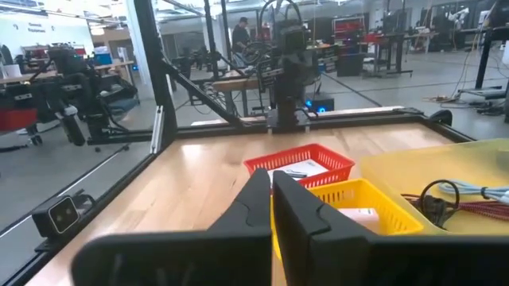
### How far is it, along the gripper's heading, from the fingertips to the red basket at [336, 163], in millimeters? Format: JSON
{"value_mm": 307}

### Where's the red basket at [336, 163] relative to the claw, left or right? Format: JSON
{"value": "right"}

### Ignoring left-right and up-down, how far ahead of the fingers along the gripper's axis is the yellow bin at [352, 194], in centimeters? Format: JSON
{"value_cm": 21.7}

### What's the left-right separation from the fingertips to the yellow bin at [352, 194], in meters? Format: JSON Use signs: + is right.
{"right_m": 0.128}

